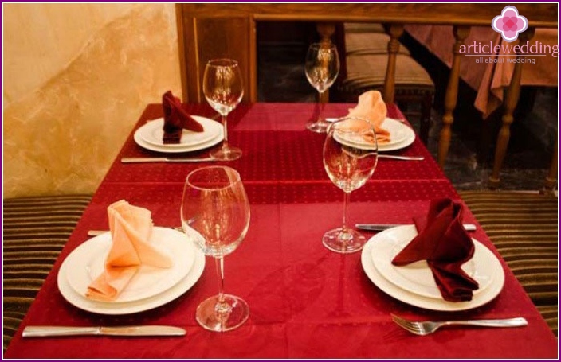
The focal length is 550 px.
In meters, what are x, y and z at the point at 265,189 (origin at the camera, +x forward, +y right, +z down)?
(1.17, -0.03, 0.02)

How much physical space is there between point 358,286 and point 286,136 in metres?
0.67

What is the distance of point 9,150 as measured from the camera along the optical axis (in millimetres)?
1944

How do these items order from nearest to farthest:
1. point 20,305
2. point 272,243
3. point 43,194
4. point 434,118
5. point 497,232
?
point 272,243
point 20,305
point 497,232
point 43,194
point 434,118

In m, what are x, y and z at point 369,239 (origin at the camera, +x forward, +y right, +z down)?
(0.95, 0.15, 0.10)

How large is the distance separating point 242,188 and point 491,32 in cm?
264

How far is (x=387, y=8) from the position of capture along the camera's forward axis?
1.77 m

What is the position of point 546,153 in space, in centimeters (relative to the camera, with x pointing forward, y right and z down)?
(329, 159, -17)

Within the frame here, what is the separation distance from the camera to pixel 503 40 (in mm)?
2762

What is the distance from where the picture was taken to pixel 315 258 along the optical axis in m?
0.93

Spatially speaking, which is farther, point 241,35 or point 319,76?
point 241,35

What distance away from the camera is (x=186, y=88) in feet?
6.40

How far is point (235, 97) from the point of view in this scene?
134cm

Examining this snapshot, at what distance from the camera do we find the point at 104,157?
2.06 metres

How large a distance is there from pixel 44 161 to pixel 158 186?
1030 millimetres

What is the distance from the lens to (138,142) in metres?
1.34

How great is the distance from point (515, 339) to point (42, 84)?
1.69 m

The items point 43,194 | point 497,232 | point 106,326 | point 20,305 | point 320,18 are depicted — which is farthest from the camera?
point 43,194

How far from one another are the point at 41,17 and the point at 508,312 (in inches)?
64.6

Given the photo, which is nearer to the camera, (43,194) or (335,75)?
(335,75)

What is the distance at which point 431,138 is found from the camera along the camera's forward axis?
3.43 meters

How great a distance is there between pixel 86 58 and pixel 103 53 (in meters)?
0.06

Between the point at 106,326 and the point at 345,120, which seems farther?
the point at 345,120
